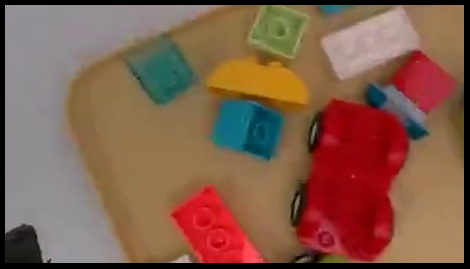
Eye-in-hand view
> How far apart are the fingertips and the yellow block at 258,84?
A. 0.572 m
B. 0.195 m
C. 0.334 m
B. 0.195 m
